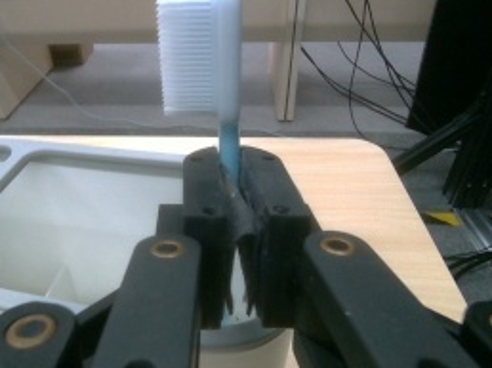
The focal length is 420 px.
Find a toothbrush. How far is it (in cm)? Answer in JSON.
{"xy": [197, 4], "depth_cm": 9.0}
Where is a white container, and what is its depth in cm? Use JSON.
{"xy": [10, 225], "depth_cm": 17.0}
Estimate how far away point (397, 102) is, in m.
1.70
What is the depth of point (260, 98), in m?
1.81
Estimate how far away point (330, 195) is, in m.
0.31
